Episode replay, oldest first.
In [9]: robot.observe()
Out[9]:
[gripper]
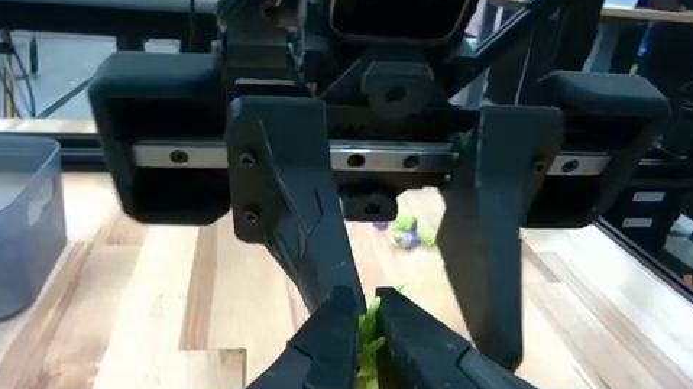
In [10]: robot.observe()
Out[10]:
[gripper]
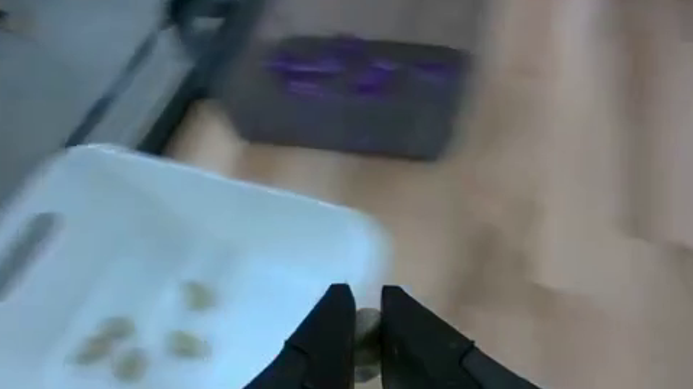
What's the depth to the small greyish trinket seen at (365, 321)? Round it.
~3 inches.
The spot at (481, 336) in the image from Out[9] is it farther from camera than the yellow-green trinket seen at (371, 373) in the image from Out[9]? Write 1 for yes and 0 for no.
1
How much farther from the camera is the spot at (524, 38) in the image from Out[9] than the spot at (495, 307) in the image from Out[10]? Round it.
11 inches.
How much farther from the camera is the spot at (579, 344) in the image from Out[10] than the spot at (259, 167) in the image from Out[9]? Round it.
4 inches.
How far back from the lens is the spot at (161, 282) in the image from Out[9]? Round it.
~14 inches.
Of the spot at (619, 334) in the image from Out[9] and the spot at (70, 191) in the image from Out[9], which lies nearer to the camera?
The spot at (619, 334) in the image from Out[9].
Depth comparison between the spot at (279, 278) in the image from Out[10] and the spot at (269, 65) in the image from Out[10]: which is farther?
The spot at (269, 65) in the image from Out[10].
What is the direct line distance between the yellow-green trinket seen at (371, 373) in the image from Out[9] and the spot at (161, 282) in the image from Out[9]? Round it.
~12 inches.
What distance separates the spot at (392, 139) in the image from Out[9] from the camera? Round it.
~7 inches.
